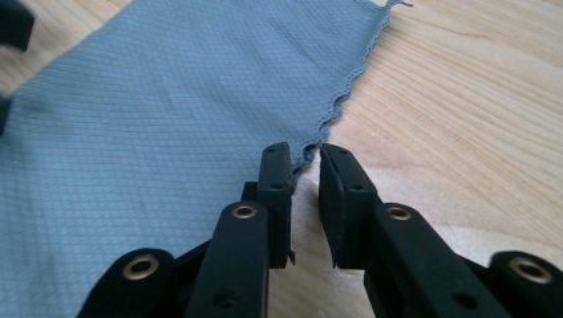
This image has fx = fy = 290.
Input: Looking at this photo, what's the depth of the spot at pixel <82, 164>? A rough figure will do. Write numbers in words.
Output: ten centimetres
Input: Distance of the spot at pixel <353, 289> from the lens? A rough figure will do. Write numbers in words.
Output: ten centimetres
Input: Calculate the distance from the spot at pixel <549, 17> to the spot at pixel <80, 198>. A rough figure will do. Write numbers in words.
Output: twenty-five centimetres
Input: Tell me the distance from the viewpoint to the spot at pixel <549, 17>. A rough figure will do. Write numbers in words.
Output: seventeen centimetres
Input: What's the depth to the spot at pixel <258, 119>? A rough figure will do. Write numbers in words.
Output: eleven centimetres
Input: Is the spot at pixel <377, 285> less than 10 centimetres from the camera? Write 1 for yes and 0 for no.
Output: 1
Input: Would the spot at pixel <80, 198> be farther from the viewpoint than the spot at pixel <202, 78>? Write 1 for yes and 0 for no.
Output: 0
